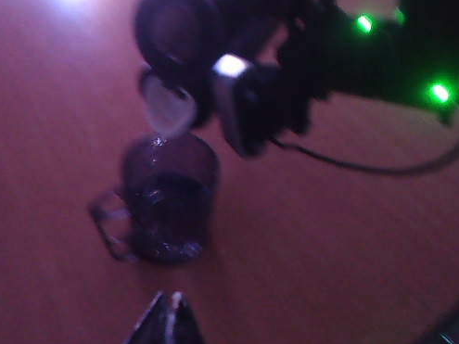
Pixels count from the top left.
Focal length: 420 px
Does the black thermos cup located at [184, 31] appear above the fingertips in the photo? yes
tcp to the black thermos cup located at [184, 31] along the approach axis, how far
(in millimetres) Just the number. 109
